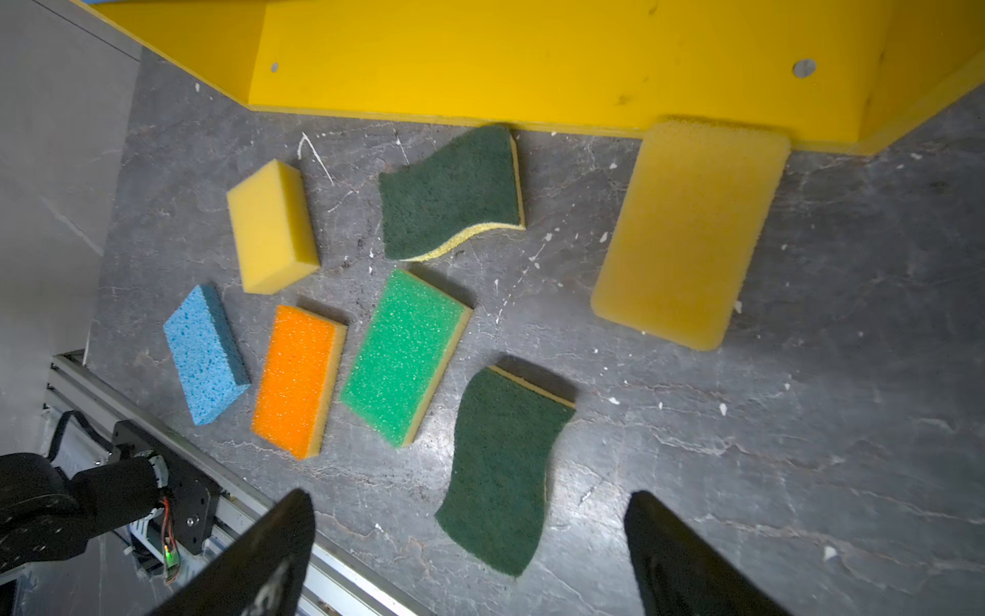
left or right: which way does the light blue foam sponge at (213, 375) go to reach the yellow sponge at (709, 170)?
1: left
2: right
=> 2
Along the horizontal axis of the image, is the orange sponge at (306, 339) left or right of the yellow sponge at (709, 170)?
1: right
2: left
=> 2
Check this for me: is the bright green sponge at (418, 322) wider than 10 cm?
1: No
2: Yes
=> 1
